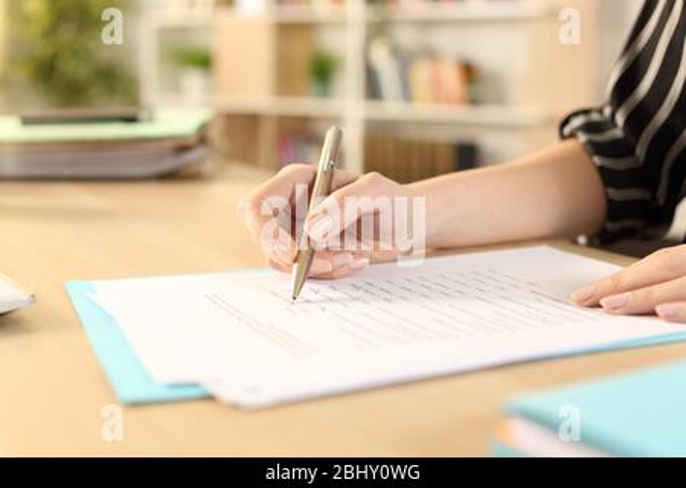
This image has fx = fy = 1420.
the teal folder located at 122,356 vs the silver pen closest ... The teal folder
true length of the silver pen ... 15 cm
